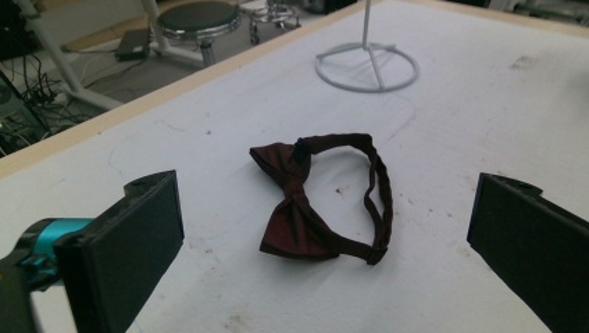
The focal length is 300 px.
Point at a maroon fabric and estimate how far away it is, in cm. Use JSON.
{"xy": [299, 237], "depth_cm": 20.6}
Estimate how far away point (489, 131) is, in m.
0.31
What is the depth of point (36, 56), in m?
2.13
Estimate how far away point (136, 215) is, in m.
0.07
